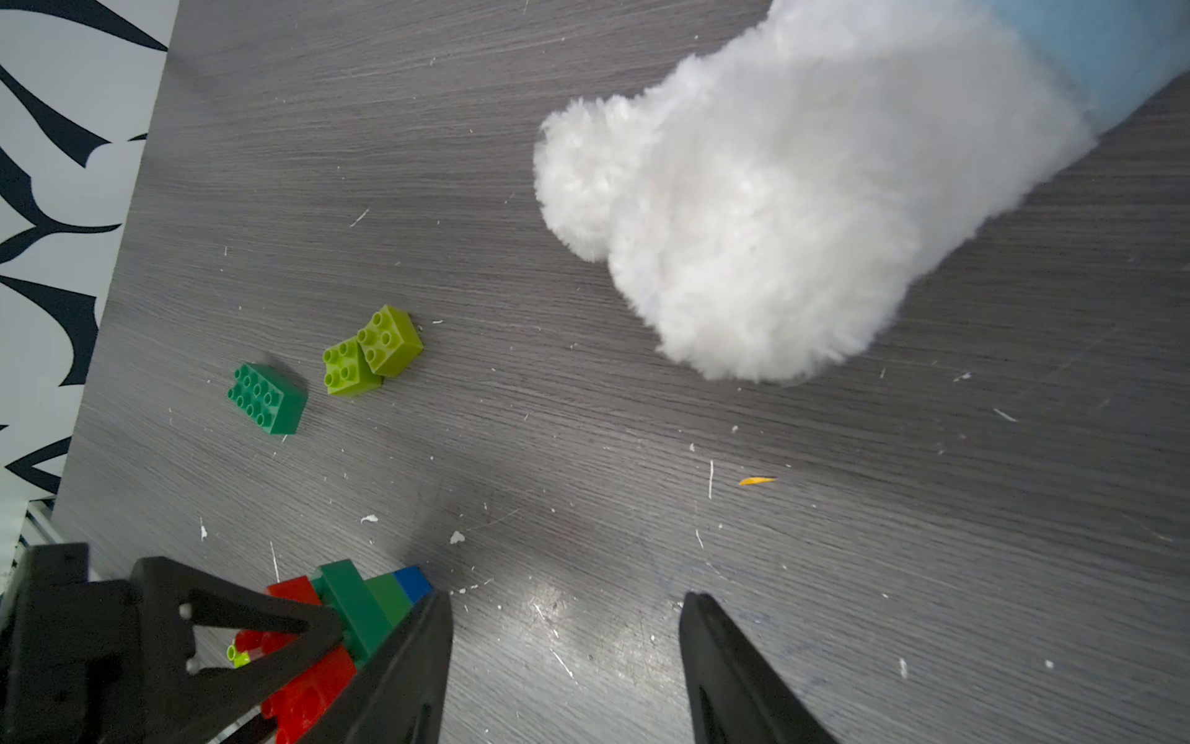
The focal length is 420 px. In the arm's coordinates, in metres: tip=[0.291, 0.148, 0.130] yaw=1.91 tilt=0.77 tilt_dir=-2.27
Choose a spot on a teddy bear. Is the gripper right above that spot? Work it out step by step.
Teddy bear: at (773, 212)
Going straight down, the gripper lands at: (685, 532)
Offset right in the picture ≈ 0.046 m
Offset up in the picture ≈ 0.071 m
Picture right, in the arm's axes = (cos(yaw), sin(yaw)) = (cos(1.91), sin(1.91)) = (-0.333, 0.943)
Picture up, in the arm's axes = (-sin(yaw), cos(yaw)) = (-0.943, -0.333)
Move = offset right * picture right + offset up * picture up = 0.046 * (-0.333, 0.943) + 0.071 * (-0.943, -0.333) = (-0.082, 0.020) m
Target = tip + move = (0.291, 0.148) + (-0.082, 0.020) = (0.209, 0.168) m
Distance to move = sqrt((-0.082)^2 + 0.020^2) = 0.084 m
Lined up (within 0.02 m)? 0.084 >= 0.02, so no
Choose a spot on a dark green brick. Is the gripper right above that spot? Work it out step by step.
Dark green brick: at (267, 397)
Going straight down, the gripper lands at: (685, 532)
Offset right in the picture ≈ -0.308 m
Offset up in the picture ≈ 0.073 m
Picture right, in the arm's axes = (cos(yaw), sin(yaw)) = (cos(1.91), sin(1.91)) = (-0.333, 0.943)
Picture up, in the arm's axes = (-sin(yaw), cos(yaw)) = (-0.943, -0.333)
Move = offset right * picture right + offset up * picture up = -0.308 * (-0.333, 0.943) + 0.073 * (-0.943, -0.333) = (0.034, -0.315) m
Target = tip + move = (0.291, 0.148) + (0.034, -0.315) = (0.325, -0.167) m
Distance to move = sqrt(0.034^2 + (-0.315)^2) = 0.317 m
Lined up (within 0.02 m)? 0.317 >= 0.02, so no
